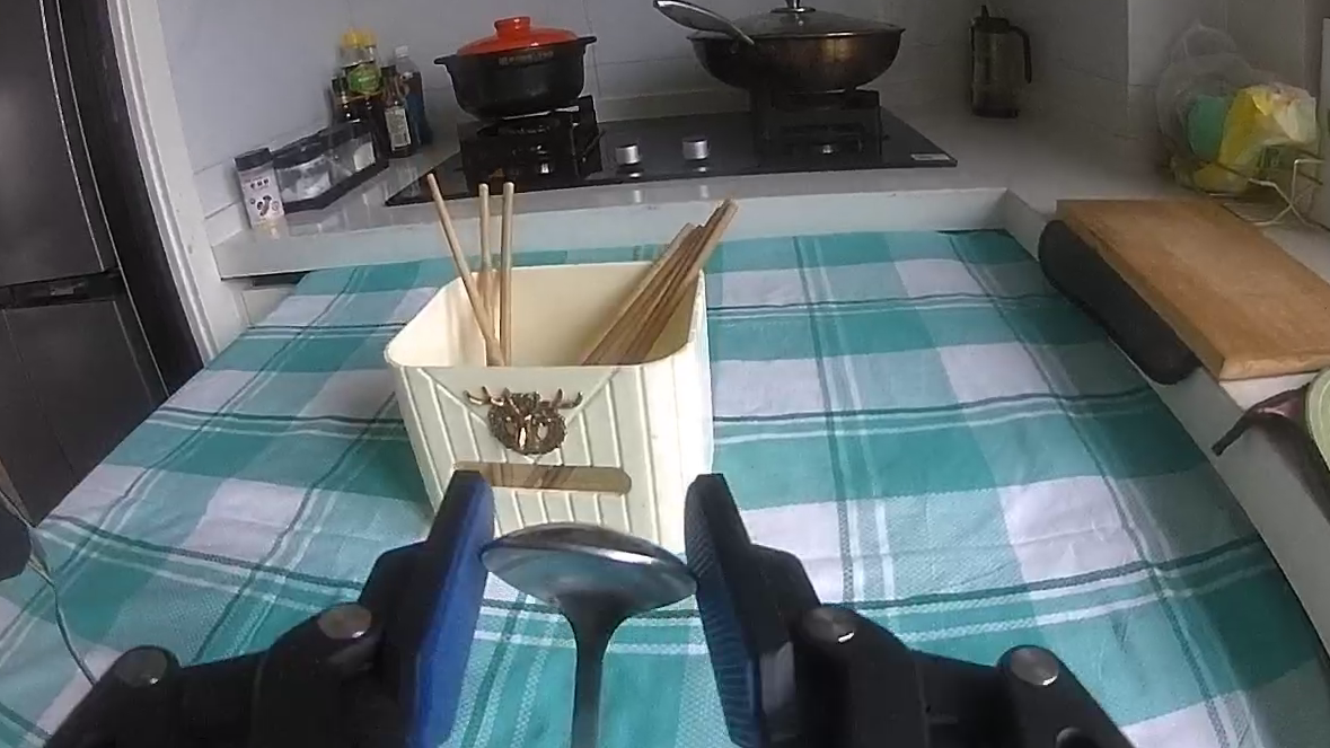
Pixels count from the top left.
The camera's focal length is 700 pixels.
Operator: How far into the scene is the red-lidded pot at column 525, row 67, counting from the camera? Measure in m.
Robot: approximately 0.963 m
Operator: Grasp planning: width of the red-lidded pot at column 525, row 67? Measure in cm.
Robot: approximately 20.5 cm
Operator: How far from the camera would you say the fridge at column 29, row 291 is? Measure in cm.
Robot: approximately 95.9 cm
